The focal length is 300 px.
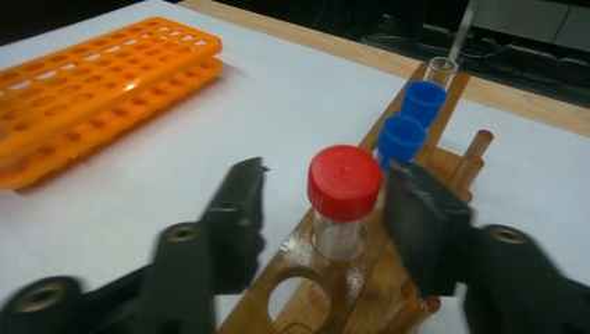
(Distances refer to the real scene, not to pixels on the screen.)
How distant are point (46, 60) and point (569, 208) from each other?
1.610ft

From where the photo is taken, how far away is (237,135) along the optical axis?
296 mm

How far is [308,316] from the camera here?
0.168m

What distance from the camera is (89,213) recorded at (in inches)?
9.19

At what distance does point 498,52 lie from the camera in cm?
170.1

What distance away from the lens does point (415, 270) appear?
79 mm

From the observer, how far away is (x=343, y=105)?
330 mm

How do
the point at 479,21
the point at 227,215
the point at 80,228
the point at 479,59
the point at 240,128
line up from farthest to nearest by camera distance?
the point at 479,59 → the point at 479,21 → the point at 240,128 → the point at 80,228 → the point at 227,215

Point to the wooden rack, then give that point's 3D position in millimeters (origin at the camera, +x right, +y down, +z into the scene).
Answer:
[306, 244], at (5, 31, 120)

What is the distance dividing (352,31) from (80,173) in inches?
69.45

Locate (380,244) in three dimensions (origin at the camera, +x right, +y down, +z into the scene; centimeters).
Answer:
(3.4, 3.1, 12.0)

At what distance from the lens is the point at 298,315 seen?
6.61 inches

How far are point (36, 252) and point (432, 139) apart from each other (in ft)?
0.887

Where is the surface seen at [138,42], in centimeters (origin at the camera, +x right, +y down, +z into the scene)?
(-17.3, -13.8, 33.4)

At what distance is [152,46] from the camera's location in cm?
32.6

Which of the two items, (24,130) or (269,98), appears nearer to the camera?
(24,130)

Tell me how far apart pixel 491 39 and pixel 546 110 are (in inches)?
70.76

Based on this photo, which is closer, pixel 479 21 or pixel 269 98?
pixel 269 98
